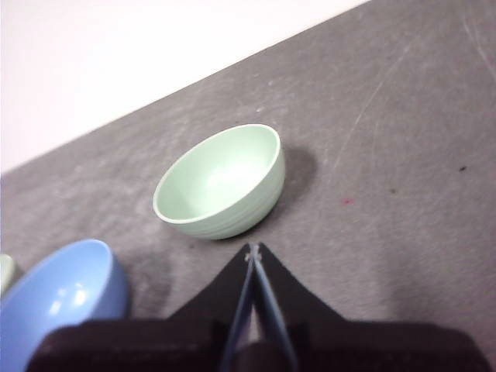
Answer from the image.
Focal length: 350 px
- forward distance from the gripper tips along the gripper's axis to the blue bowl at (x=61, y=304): 0.170 meters
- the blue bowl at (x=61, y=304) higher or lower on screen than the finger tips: lower
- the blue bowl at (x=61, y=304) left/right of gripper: left
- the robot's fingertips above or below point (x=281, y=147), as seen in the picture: below
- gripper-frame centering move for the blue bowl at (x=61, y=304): 0.193 meters left; 0.168 meters down
